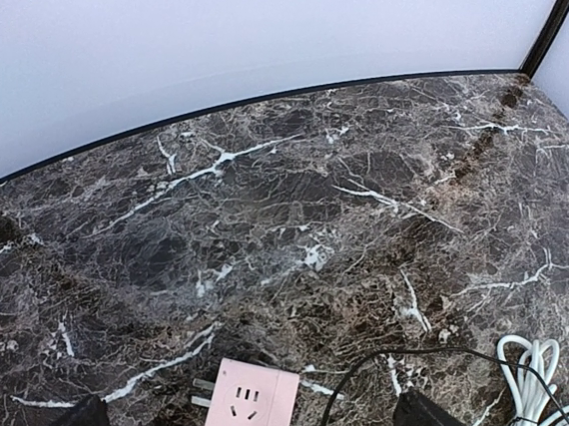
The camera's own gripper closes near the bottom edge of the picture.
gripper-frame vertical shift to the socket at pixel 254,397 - 10.9 centimeters down.
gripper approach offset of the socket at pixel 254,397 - 9.7 centimeters.
